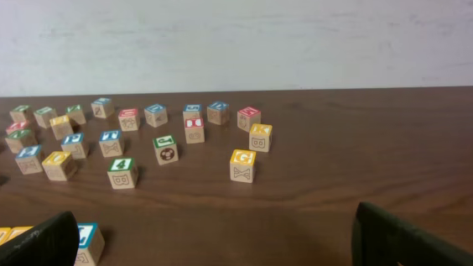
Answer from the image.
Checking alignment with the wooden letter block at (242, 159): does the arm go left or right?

Right.

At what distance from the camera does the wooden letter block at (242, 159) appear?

Approximately 34.7 cm.

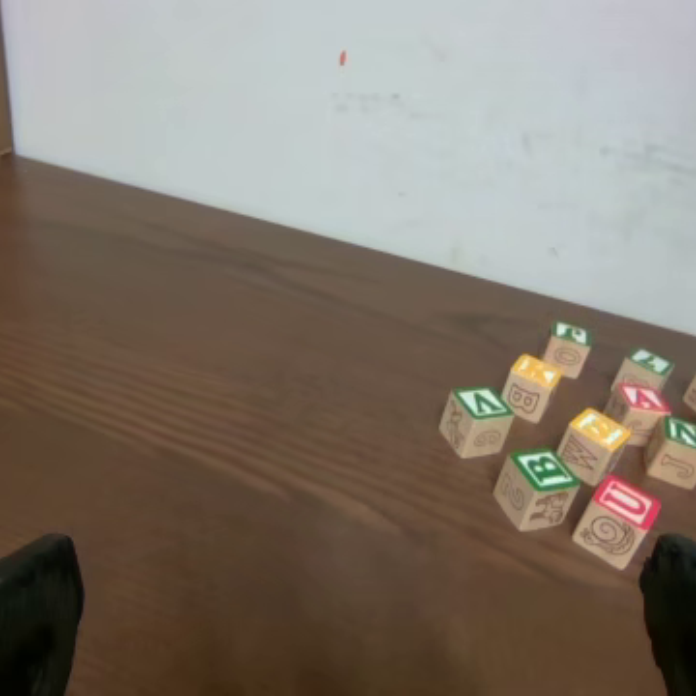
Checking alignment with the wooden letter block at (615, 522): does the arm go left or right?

Right.

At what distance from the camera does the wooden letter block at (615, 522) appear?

Approximately 31.8 cm.

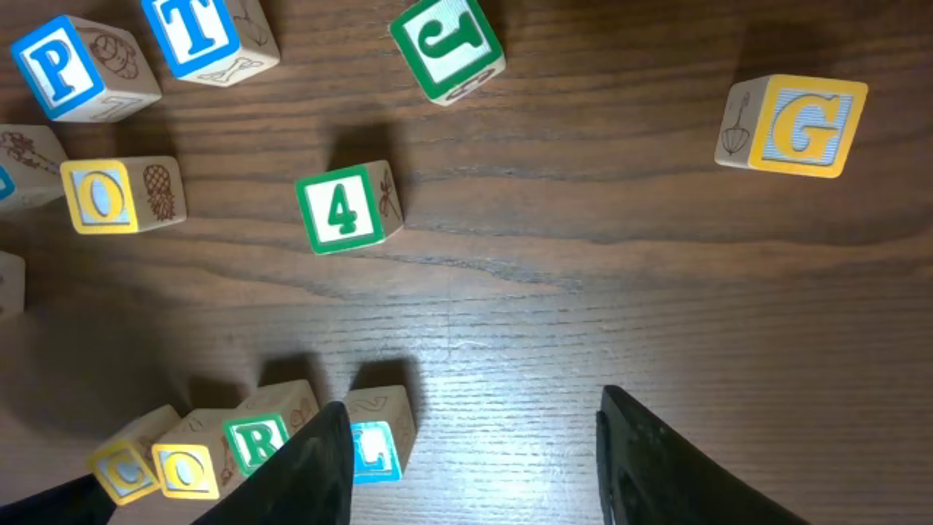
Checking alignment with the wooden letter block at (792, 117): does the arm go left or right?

Right.

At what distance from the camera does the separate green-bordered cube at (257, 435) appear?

Approximately 20.8 cm.

